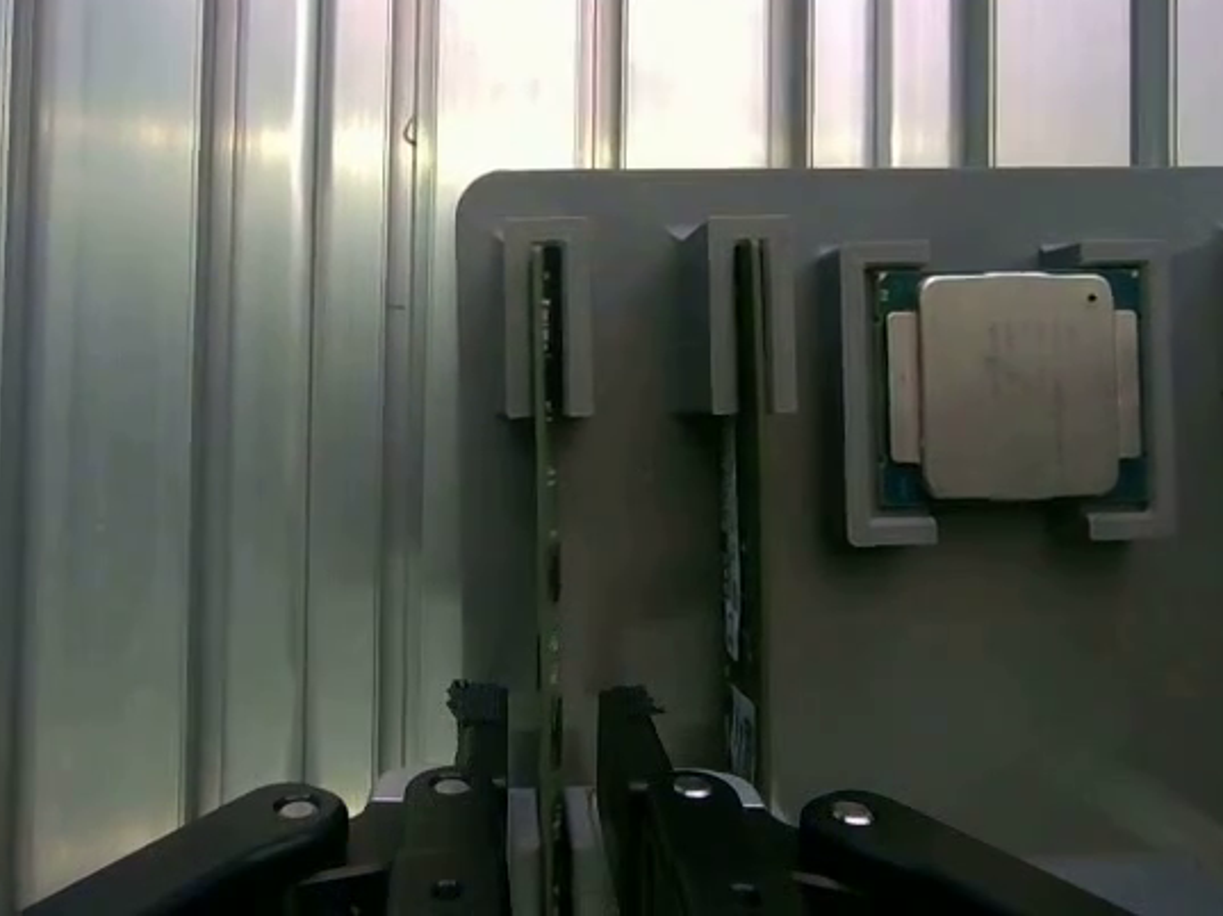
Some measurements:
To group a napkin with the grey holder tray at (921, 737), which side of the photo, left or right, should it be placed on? right
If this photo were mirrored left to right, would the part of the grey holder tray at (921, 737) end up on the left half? yes
